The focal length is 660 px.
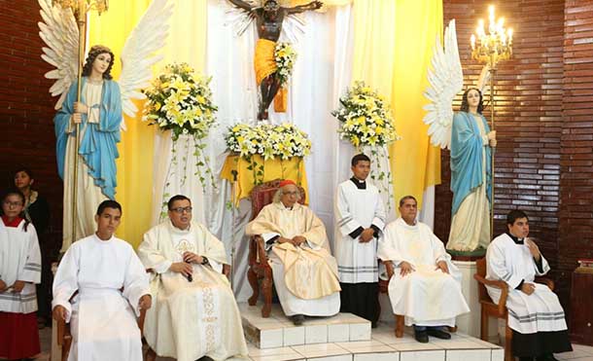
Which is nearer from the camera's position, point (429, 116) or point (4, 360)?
point (4, 360)

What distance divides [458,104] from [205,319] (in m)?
5.20

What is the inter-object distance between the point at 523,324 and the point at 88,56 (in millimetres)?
4901

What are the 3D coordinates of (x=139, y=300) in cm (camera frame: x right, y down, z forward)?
(-122, 93, 513)

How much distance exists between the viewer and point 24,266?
6.09 meters

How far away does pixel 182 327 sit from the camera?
17.6ft

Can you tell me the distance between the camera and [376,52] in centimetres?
827

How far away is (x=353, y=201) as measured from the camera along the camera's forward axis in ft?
23.6

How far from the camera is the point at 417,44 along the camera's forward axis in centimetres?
848

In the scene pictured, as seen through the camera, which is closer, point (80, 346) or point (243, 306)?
point (80, 346)

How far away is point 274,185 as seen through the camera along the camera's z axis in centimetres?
756

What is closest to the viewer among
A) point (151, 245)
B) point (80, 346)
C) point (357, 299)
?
point (80, 346)

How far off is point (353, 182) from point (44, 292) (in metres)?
4.07

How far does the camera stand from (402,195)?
8.34 m

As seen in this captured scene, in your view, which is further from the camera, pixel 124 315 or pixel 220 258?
pixel 220 258

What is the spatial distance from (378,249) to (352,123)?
1499 millimetres

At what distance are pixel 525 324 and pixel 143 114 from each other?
4364mm

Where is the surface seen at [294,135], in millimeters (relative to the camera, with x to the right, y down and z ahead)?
(-28, -521, 7715)

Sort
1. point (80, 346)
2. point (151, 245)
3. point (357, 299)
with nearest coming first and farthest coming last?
point (80, 346) < point (151, 245) < point (357, 299)

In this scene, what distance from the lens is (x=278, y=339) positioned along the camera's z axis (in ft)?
20.1

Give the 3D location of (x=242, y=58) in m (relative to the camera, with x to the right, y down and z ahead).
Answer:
(-0.67, -1.51, 8.25)

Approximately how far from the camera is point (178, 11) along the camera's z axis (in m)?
7.42

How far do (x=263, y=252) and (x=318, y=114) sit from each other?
258 centimetres
